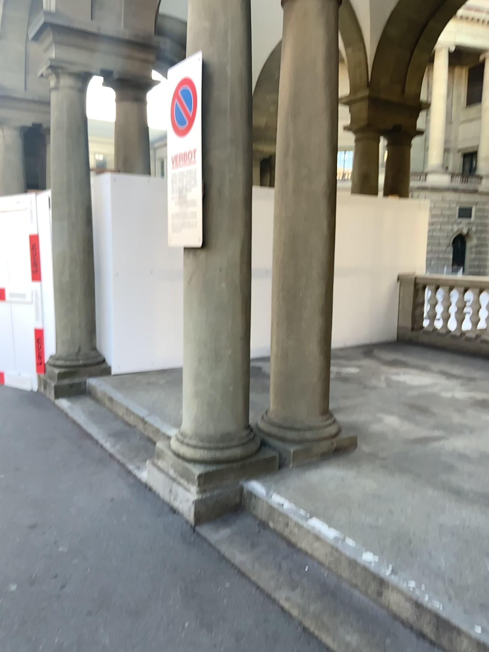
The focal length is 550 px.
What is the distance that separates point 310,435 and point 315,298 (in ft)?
2.92

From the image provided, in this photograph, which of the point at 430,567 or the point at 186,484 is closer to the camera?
the point at 430,567

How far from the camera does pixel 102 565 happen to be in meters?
2.60

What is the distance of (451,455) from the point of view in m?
3.47

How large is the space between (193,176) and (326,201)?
90 cm

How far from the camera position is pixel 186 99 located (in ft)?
10.2

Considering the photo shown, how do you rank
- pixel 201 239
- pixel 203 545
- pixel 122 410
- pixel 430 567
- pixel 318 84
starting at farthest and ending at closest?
pixel 122 410
pixel 318 84
pixel 201 239
pixel 203 545
pixel 430 567

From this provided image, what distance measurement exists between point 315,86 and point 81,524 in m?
2.91

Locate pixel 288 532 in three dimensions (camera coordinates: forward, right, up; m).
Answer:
(2.85, 0.23, -1.11)

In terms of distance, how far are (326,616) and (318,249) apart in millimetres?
2107

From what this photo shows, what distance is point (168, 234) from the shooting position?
3285 millimetres

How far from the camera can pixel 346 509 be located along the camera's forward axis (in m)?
2.81

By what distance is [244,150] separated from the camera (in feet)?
10.3

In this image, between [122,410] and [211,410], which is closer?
[211,410]

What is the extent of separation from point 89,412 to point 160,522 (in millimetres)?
2130

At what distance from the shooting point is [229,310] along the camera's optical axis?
3.20m

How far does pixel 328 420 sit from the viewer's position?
370cm

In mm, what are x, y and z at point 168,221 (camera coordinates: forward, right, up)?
(3291, -455, 587)

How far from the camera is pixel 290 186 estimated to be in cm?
347

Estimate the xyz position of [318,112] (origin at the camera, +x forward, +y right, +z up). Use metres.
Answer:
(3.39, 0.47, 1.29)

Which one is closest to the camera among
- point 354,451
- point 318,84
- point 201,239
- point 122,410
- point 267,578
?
point 267,578

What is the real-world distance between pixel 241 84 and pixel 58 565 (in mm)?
2700
